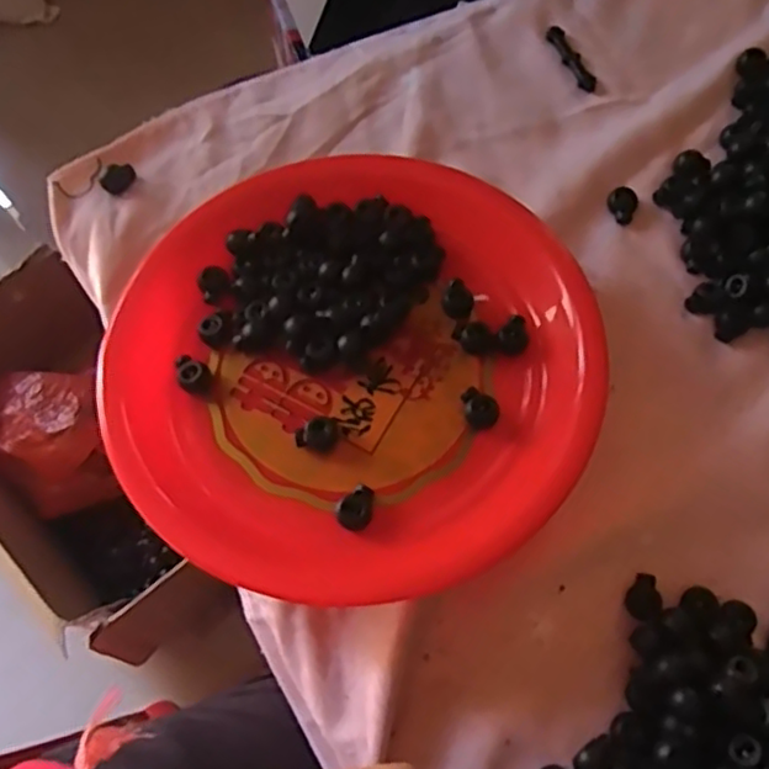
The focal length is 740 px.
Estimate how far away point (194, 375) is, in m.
0.40
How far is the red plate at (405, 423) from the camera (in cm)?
40.8
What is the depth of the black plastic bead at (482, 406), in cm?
38.5
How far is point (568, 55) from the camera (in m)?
0.50
